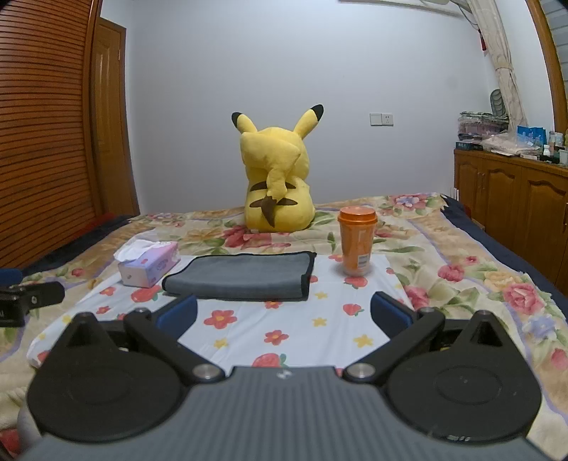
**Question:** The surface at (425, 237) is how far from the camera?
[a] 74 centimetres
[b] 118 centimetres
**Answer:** a

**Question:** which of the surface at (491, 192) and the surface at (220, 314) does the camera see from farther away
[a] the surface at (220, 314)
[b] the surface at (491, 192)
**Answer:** b

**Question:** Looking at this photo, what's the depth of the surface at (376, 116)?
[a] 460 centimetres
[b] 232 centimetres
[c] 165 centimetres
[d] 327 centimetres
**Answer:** c

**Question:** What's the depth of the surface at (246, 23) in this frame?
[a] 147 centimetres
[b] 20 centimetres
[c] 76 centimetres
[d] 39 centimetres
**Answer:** a

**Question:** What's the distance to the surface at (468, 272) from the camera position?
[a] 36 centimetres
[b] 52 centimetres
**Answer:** b

